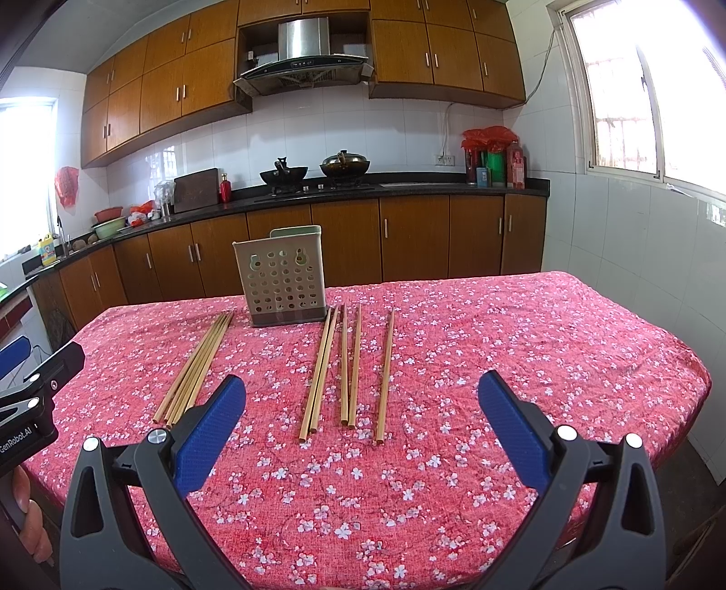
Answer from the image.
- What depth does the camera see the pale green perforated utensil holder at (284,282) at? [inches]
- 16 inches
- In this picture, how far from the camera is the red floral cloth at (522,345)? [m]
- 0.34 metres
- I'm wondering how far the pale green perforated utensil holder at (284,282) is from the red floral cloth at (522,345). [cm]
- 36 centimetres
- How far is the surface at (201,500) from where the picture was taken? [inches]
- 6 inches
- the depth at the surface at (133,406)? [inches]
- 10 inches
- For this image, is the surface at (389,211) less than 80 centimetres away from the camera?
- no
